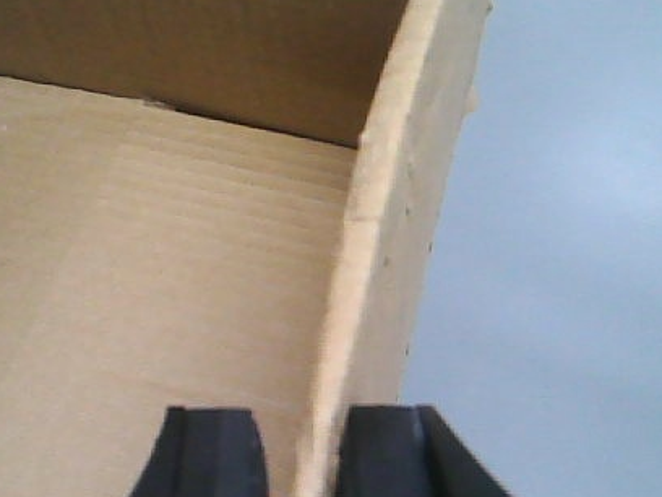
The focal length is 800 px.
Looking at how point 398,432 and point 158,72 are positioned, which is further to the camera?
point 158,72

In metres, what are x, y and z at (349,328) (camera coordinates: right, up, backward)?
(0.002, -0.010, -0.103)

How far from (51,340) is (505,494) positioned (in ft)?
0.844

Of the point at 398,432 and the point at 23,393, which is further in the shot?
the point at 23,393

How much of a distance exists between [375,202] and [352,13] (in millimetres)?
190

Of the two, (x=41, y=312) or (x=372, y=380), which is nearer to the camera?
(x=372, y=380)

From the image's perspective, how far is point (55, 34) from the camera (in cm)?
34.2

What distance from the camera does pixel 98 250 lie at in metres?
0.331

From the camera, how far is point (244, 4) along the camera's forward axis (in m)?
0.294

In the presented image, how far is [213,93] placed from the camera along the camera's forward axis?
34.4 centimetres

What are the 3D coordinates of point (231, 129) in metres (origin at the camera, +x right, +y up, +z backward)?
(-0.045, 0.054, -0.357)

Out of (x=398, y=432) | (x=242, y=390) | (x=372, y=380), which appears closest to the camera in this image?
(x=398, y=432)

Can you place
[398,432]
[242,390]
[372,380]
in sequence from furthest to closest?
1. [242,390]
2. [372,380]
3. [398,432]

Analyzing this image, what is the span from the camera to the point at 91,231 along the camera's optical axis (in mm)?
336

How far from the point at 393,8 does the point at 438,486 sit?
21.3cm

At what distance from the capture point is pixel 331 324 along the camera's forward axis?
0.338 feet

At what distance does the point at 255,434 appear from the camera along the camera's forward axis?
0.325 feet

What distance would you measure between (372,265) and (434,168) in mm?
81

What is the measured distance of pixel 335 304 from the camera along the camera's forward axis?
104mm

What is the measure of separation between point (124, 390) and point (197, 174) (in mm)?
101

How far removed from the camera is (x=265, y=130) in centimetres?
35.7

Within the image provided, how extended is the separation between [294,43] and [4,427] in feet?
0.591

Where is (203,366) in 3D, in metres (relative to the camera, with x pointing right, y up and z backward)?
(-0.048, -0.045, -0.301)
